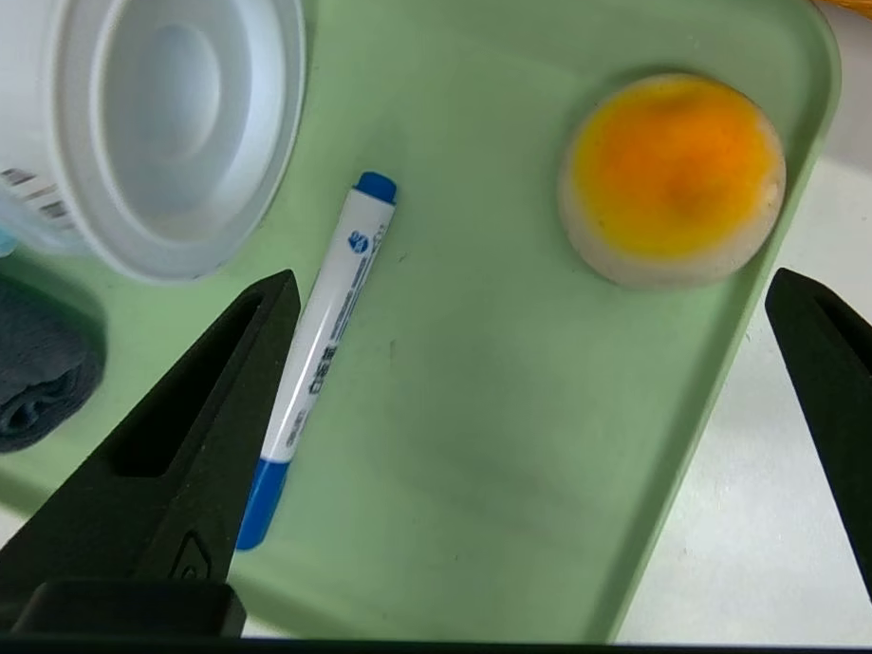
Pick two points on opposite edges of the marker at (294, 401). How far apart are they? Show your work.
Actual span ~ 14.7 cm
Edges: (237, 551), (381, 175)
Span in pixels = sqrt((381 - 237)**2 + (551 - 175)**2) = 403 px
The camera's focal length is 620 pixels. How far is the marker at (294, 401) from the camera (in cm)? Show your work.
Distance = focal length * actual span / span in pixels = 620 * 14.7 / 403 = 22.6 cm
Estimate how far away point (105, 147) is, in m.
0.14
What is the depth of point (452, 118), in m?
0.23
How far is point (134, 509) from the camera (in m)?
0.07
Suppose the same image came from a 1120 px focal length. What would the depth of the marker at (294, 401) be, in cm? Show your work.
Distance = focal length * actual span / span in pixels = 1120 * 14.7 / 403 = 40.9 cm
